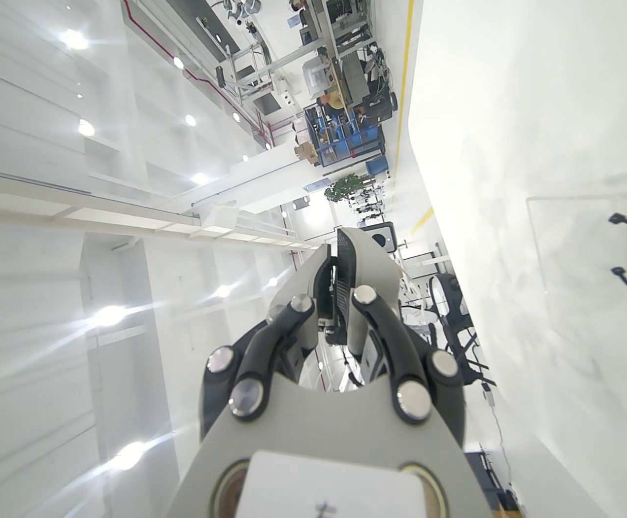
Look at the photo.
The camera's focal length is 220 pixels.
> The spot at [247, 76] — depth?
Approx. 3.58 m.
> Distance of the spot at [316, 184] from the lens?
Approx. 5.99 m.
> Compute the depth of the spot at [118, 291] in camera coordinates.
Approx. 4.35 m.
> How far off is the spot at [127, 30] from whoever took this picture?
Approx. 4.47 m.
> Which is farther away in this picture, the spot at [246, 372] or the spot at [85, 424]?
The spot at [85, 424].
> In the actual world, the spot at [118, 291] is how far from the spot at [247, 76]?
Approx. 4.41 m.
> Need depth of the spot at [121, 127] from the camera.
Approx. 4.14 m.
